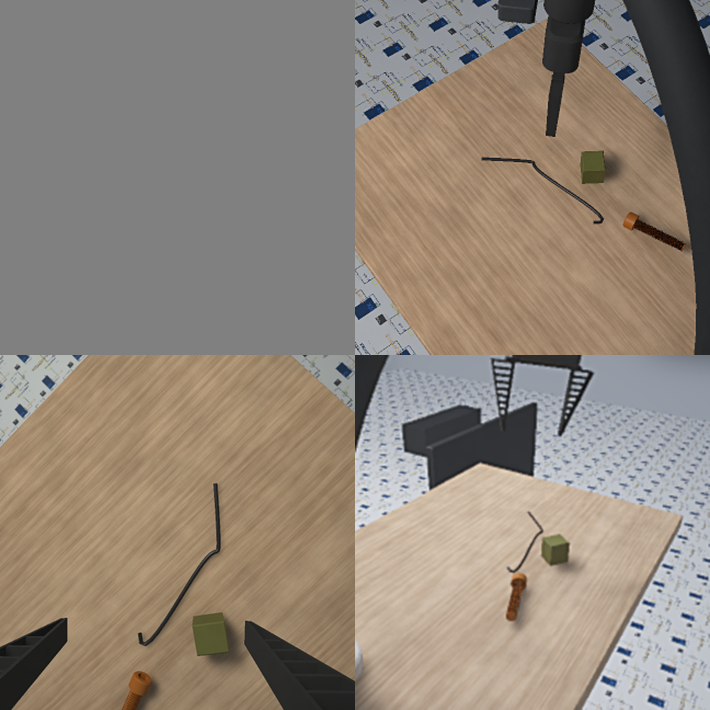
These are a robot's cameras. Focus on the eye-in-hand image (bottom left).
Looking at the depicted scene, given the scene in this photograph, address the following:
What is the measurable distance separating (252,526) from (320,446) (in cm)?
12.3

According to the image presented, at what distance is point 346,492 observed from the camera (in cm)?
34.6

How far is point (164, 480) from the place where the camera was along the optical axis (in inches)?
14.32

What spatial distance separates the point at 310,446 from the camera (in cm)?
35.0

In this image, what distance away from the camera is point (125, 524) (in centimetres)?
36.7

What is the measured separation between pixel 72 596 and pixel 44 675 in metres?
0.107

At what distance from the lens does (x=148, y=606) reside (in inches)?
14.26

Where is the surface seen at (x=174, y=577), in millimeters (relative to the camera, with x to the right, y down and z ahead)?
(-5, 56, 360)

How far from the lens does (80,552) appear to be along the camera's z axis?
371 millimetres

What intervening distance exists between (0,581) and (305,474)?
0.405 m

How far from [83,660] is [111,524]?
175 millimetres

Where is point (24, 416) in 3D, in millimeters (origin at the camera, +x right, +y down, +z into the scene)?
(-691, -521, 1304)

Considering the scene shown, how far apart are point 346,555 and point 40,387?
142.6cm

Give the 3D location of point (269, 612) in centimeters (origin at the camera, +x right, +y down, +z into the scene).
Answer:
(10.8, 9.5, 35.0)

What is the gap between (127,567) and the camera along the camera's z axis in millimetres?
365

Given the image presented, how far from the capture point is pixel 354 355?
1191 millimetres

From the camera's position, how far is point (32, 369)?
4.282ft
